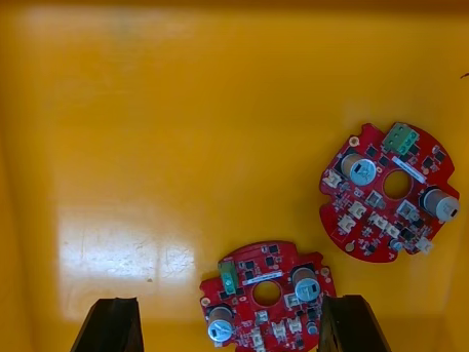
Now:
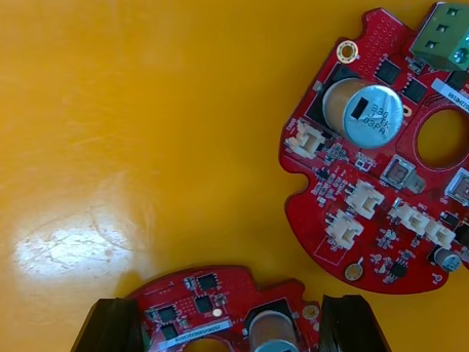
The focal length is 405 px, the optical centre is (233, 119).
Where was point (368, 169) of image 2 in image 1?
[360, 196]
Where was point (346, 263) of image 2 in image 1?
[346, 241]
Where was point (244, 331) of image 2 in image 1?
[289, 279]
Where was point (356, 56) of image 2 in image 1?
[358, 144]
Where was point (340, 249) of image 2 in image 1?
[343, 234]
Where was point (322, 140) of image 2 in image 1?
[340, 180]
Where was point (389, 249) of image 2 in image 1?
[368, 237]
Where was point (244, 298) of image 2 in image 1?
[291, 259]
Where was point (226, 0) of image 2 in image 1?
[302, 114]
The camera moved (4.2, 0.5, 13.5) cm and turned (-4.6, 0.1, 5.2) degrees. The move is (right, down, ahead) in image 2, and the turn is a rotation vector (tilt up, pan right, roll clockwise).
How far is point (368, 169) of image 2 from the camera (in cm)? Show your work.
In image 1: (360, 196)
Lens distortion: small
Without the rotation = (360, 196) rotated by (4.6, -0.1, -5.2) degrees = (363, 151)
Disparity in y = 151 - 169 = -18 px
Pixels from centre = 151 - 119 = 32 px
Depth = (focal length * move down - pixels from centre * move ahead) / disparity = (405 * 0.5 - 32 * 13.5) / (-18) = (202.5 - 432) / (-18) = -229.5 / (-18) = 12.8 cm
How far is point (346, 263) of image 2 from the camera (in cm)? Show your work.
In image 1: (346, 241)
Lens distortion: small
Without the rotation = (346, 241) rotated by (4.6, -0.1, -5.2) degrees = (352, 196)
Disparity in y = 196 - 263 = -67 px
Pixels from centre = 196 - 119 = 77 px
Depth = (focal length * move down - pixels from centre * move ahead) / disparity = (405 * 0.5 - 77 * 13.5) / (-67) = (202.5 - 1039.5) / (-67) = -837 / (-67) = 12.5 cm
